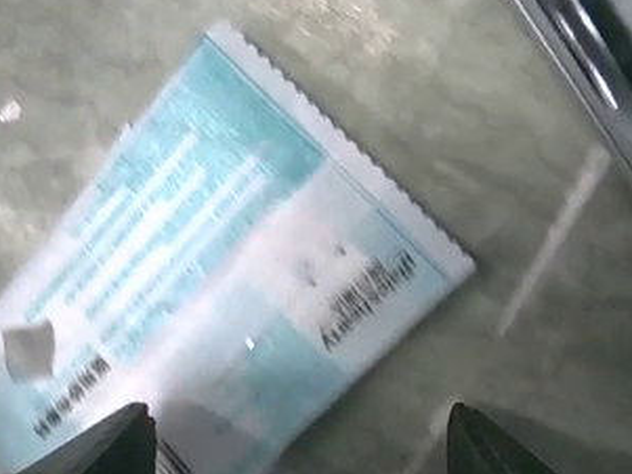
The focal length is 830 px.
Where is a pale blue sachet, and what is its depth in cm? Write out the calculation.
Location: (208, 294)
Endpoints: (52, 235), (291, 443)
Size in the image = √((291 - 52)² + (443 - 235)²) = 317 px
True size ≈ 6.0 cm
Depth = focal length · true size / size in the image = 830 · 6.0 / 317 = 15.7 cm
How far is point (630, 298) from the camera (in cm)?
14.9
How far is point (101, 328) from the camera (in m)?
0.157
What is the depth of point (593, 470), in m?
0.157
